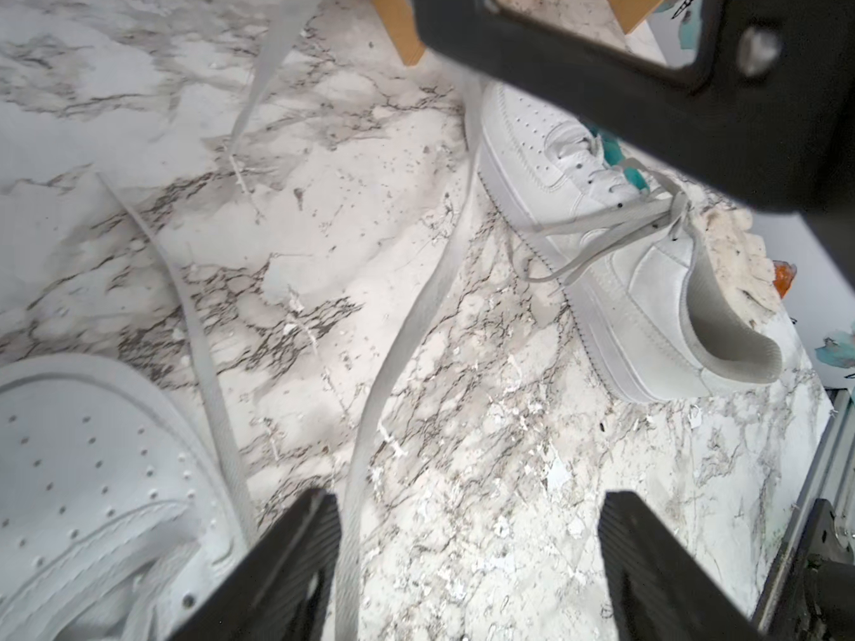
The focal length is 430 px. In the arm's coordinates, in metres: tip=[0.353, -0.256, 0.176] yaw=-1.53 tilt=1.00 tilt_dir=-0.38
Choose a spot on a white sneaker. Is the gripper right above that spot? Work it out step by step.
White sneaker: at (667, 341)
Spot straight below the gripper: (302, 484)
Offset right in the image ≈ 0.210 m
Offset up in the image ≈ 0.080 m
Image right, in the arm's axes = (cos(yaw), sin(yaw)) = (cos(-1.53), sin(-1.53)) = (0.041, -0.999)
Image up, in the arm's axes = (-sin(yaw), cos(yaw)) = (0.999, 0.041)
Move = offset right × image right + offset up × image up = 0.210 × (0.041, -0.999) + 0.080 × (0.999, 0.041) = (0.089, -0.207) m
Target = tip + move = (0.353, -0.256) + (0.089, -0.207) = (0.442, -0.463) m
Distance to move = √(0.089² + (-0.207)²) = 0.225 m
Lined up (within 0.02 m)? 0.225 ≥ 0.02, so no
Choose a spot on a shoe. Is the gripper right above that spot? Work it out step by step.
Shoe: at (58, 523)
Spot straight below the gripper: (302, 484)
Offset right in the image ≈ -0.085 m
Offset up in the image ≈ -0.007 m
Image right, in the arm's axes = (cos(yaw), sin(yaw)) = (cos(-1.53), sin(-1.53)) = (0.041, -0.999)
Image up, in the arm's axes = (-sin(yaw), cos(yaw)) = (0.999, 0.041)
Move = offset right × image right + offset up × image up = -0.085 × (0.041, -0.999) + (-0.007) × (0.999, 0.041) = (-0.010, 0.085) m
Target = tip + move = (0.353, -0.256) + (-0.010, 0.085) = (0.343, -0.171) m
Distance to move = √((-0.010)² + 0.085²) = 0.086 m
Lined up (within 0.02 m)? 0.086 ≥ 0.02, so no
